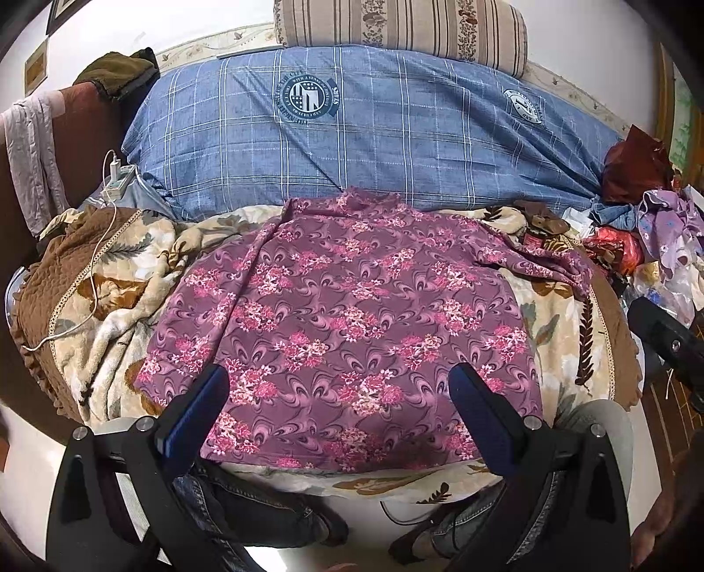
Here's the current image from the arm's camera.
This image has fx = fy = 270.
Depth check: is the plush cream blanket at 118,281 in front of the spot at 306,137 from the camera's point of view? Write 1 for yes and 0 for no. 1
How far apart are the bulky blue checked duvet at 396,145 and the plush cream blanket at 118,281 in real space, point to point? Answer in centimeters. 65.7cm
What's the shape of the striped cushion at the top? Long and roughly rectangular.
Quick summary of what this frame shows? A purple floral long-sleeved top is spread out on a patterned blanket in front of a blue checked cover, with black gripper jaws at the bottom edge.
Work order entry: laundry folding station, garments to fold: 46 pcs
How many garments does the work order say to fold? The work order says to fold 46 pcs.
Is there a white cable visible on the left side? Yes, a white cable runs down over the blanket on the left.
